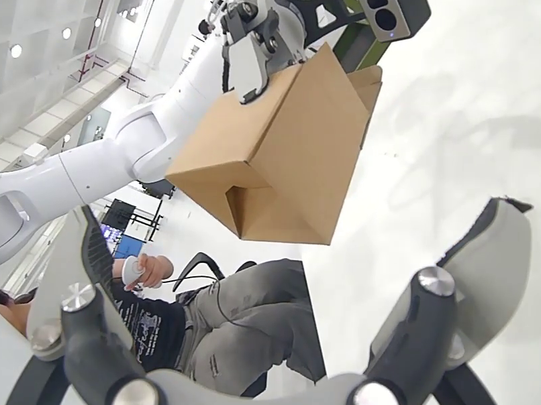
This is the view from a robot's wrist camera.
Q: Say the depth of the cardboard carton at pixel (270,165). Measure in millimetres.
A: 169 millimetres
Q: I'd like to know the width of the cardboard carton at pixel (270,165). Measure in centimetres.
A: 10.9 centimetres
